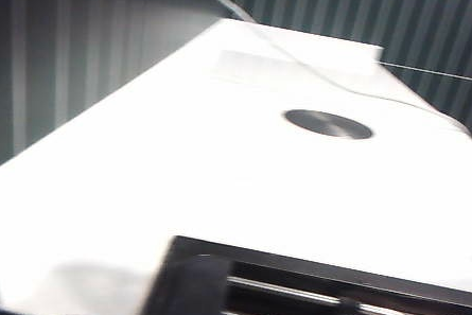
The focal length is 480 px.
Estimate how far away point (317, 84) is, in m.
1.200
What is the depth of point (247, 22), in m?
1.821
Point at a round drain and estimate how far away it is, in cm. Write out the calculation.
Pixel: (318, 121)
Edge pixels: (284, 115), (371, 133)
Apparent size = sqrt((371 - 284)^2 + (133 - 115)^2) = 89 px
True size ≈ 15.7 cm
Distance = focal length * true size / apparent size = 480 * 15.7 / 89 = 84.7 cm
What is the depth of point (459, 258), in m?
0.468
